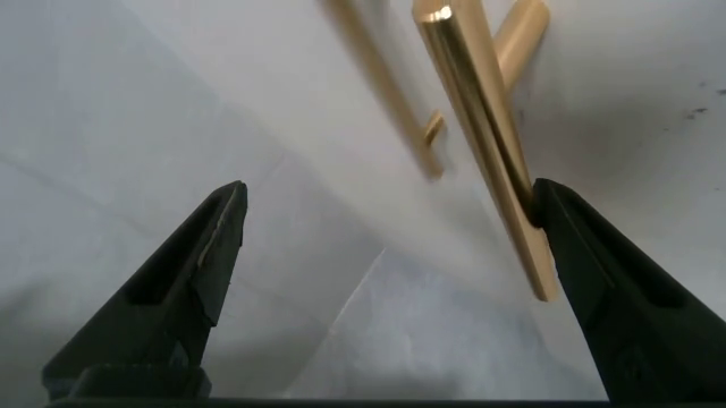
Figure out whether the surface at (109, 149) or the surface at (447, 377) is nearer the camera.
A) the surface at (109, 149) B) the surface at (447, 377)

A

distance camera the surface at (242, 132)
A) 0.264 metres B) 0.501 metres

B

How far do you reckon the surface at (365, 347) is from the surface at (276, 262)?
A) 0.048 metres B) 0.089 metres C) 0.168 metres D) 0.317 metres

D

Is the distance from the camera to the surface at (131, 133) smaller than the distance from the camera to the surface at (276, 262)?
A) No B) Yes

B

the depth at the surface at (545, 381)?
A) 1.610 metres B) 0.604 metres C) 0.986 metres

B

